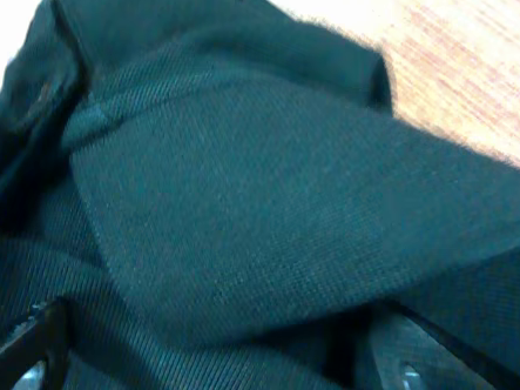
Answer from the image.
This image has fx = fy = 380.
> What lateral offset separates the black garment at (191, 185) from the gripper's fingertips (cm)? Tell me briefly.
About 0.8 cm to the left, I think.
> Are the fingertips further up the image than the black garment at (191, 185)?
No.
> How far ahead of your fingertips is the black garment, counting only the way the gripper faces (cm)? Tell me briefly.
Looks like 0.8 cm.
